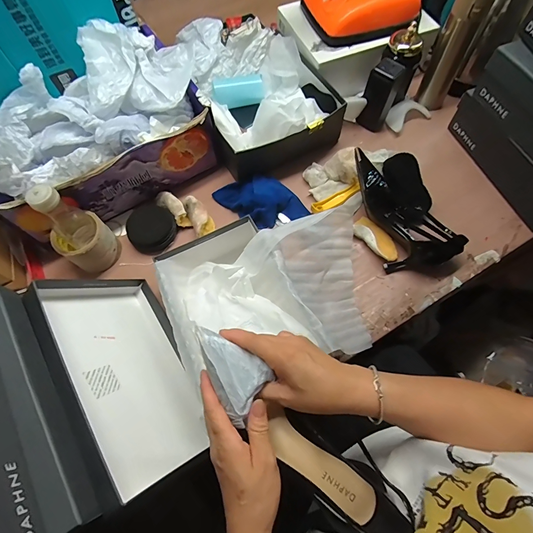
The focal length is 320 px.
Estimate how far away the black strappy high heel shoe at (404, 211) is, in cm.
60.8
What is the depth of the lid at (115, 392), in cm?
47.0
